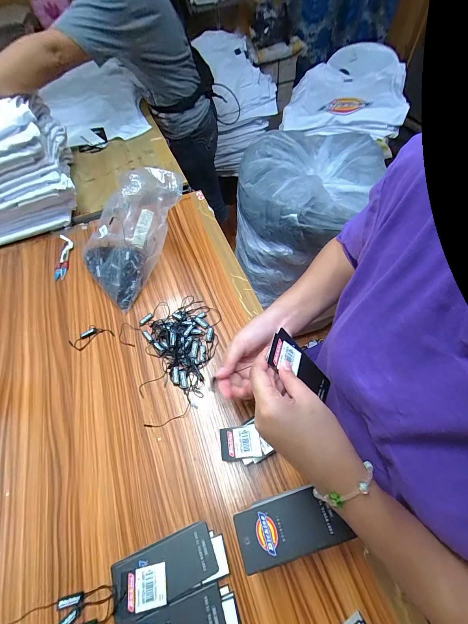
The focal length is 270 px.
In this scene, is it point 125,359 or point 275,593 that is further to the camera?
point 125,359

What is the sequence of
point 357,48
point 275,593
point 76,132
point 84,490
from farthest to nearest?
point 357,48
point 76,132
point 84,490
point 275,593

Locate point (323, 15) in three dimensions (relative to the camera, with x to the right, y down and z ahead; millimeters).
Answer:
(614, -2040, 1827)

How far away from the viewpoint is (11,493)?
35.6cm

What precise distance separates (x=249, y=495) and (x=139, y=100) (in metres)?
1.230

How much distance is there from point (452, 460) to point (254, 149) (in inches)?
34.51

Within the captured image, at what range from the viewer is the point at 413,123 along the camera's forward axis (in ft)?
6.666

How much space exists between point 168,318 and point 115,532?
30.4cm

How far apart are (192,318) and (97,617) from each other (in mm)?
375

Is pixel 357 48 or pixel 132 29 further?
pixel 357 48

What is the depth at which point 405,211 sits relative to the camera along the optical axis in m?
0.224

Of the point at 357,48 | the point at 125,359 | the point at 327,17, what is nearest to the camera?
the point at 125,359

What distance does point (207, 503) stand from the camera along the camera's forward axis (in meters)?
0.337

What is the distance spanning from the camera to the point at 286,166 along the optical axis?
2.621 ft

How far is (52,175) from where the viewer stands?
0.542 m

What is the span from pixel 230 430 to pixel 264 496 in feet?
0.293

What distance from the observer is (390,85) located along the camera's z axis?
52.74 inches

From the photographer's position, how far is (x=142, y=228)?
0.544m

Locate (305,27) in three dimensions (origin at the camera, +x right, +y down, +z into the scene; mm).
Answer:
(486, -1932, 1804)

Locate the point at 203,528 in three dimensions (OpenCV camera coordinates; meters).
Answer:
(-0.037, 0.262, 0.322)

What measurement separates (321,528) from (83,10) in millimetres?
1003

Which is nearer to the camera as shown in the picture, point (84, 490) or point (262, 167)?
point (84, 490)

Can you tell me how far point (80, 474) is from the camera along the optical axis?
362mm
